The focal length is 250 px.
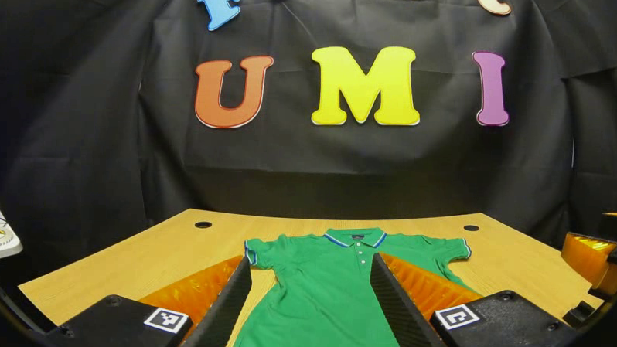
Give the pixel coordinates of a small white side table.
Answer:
(1,253)

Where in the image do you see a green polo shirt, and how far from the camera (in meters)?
(325, 314), 0.312 meters

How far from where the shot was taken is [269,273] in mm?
440

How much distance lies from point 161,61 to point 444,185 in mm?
1136

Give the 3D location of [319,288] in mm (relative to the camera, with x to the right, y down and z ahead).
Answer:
(18, 225, 383)

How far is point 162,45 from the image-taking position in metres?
0.73

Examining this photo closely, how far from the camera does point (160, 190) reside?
811 millimetres

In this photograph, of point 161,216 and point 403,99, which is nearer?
point 403,99

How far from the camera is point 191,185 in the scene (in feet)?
2.60

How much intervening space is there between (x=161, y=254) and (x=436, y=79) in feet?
2.99

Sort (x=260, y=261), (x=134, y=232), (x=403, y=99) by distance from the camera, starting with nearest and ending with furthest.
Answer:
(x=260, y=261) → (x=403, y=99) → (x=134, y=232)

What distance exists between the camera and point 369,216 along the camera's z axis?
2.474 ft

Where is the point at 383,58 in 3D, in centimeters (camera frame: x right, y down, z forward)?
(23.6, -40.6, 67.0)

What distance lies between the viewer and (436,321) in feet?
0.22

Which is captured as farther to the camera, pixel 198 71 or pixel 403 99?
pixel 198 71

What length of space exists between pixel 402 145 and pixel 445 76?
0.29 metres

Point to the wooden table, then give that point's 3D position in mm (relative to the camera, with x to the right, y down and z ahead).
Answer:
(131,260), at (-372, 216, 391)

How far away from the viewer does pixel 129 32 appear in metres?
0.63

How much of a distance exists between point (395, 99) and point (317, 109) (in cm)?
24.1

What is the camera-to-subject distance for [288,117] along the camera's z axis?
742 mm
